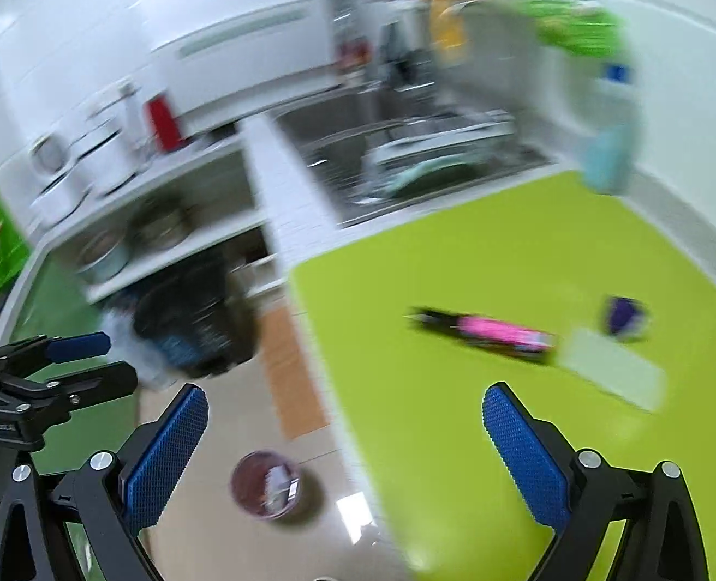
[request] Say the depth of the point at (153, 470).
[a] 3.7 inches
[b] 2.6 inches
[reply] b
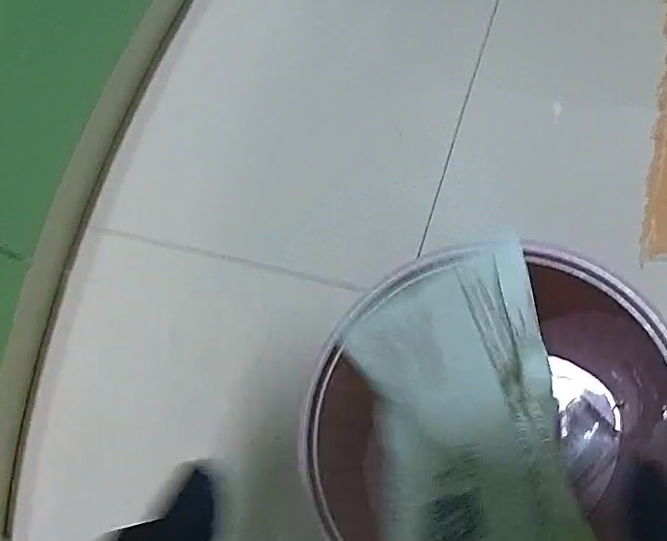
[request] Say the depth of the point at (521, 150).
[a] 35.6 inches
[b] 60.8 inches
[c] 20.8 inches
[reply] c
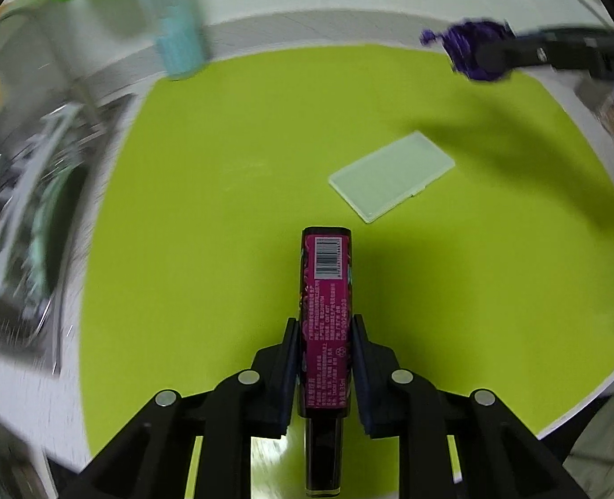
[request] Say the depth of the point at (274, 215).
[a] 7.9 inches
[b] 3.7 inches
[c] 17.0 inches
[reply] a
